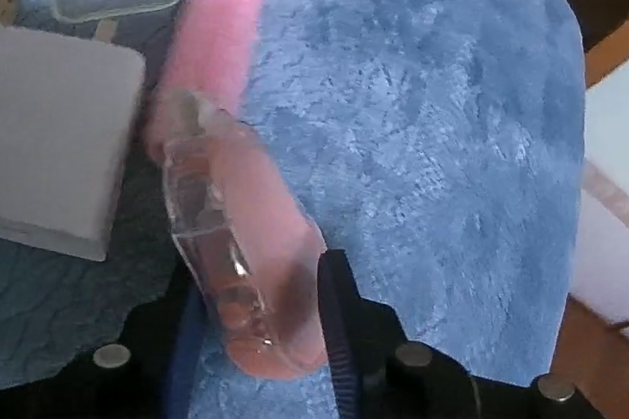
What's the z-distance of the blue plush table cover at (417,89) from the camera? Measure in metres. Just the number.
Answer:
0.187
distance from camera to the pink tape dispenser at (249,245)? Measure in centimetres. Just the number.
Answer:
10.8
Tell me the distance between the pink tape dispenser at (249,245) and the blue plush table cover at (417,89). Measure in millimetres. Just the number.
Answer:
113
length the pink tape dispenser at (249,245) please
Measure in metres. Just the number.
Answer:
0.083
